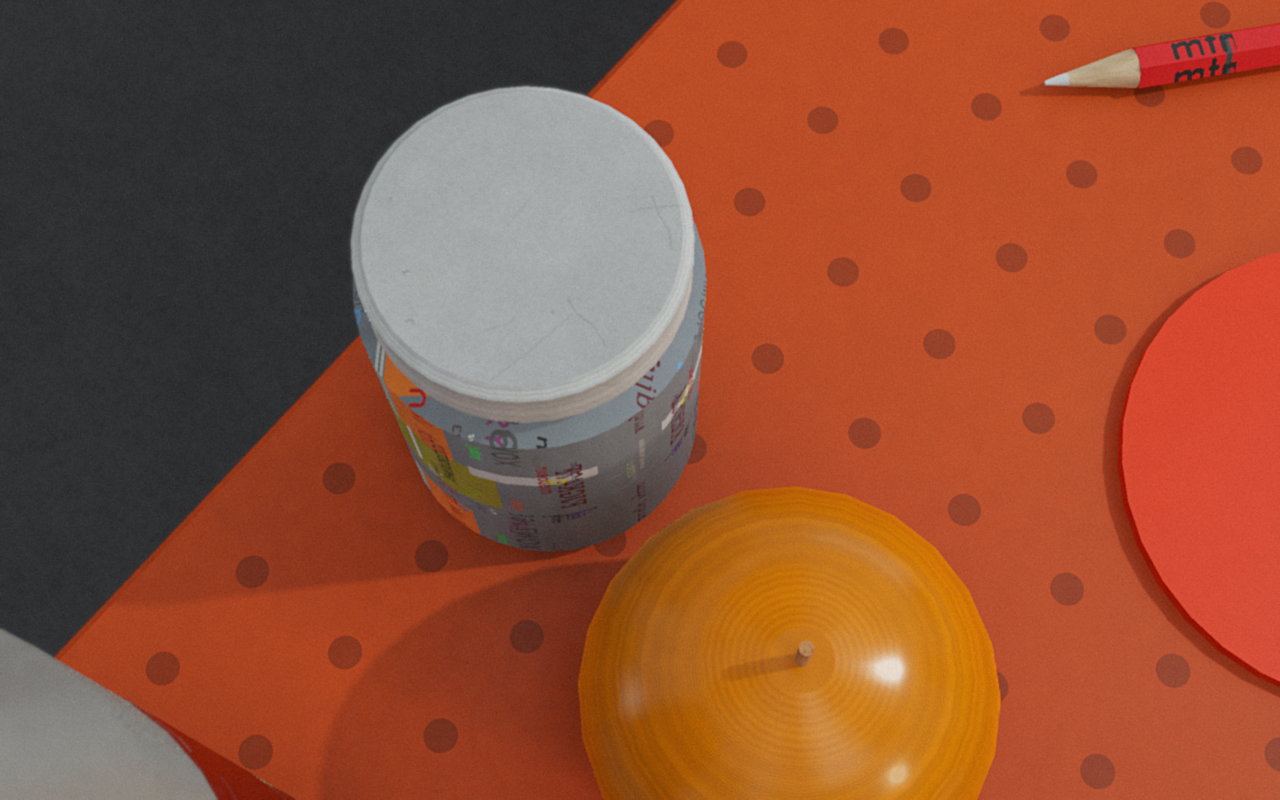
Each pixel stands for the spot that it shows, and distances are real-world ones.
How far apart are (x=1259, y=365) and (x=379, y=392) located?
195mm

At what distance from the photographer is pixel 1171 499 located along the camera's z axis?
386 mm

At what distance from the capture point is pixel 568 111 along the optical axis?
12.24 inches

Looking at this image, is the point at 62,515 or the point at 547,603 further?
the point at 62,515

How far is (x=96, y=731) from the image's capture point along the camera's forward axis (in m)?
0.19

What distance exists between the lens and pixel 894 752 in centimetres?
30.6

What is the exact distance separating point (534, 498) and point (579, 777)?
0.07 metres

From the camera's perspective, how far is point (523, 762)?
37.3 centimetres

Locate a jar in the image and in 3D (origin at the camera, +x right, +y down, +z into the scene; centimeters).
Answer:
[534, 313], at (-1.8, -1.4, 29.9)

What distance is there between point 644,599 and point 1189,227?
0.17m

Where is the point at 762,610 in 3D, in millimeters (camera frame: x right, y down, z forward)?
(21, 36, 310)

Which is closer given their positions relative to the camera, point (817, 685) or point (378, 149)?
point (817, 685)

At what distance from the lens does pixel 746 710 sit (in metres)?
0.30

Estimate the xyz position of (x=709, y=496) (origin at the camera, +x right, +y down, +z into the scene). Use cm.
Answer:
(1.5, 2.1, 39.1)

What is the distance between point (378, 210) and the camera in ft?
1.00

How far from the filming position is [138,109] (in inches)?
54.12

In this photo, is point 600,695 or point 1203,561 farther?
point 1203,561

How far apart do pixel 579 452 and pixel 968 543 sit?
0.11 m
